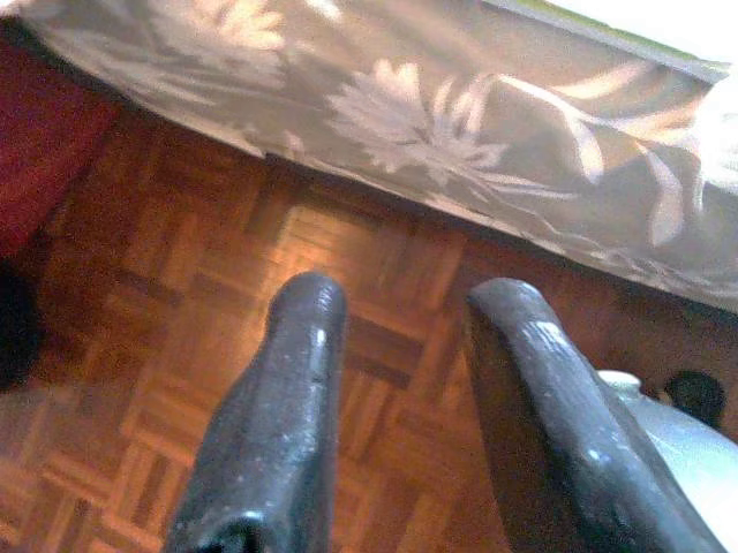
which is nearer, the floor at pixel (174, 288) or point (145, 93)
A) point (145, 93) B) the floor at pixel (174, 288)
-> A
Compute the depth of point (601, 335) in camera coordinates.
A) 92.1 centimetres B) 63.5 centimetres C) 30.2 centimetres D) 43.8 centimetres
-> B
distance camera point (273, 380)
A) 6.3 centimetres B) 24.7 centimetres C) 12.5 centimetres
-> A
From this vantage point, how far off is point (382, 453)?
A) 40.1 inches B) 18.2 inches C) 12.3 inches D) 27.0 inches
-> D
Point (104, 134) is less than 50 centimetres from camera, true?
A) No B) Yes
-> A
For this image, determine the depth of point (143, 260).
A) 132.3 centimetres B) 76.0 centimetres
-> B
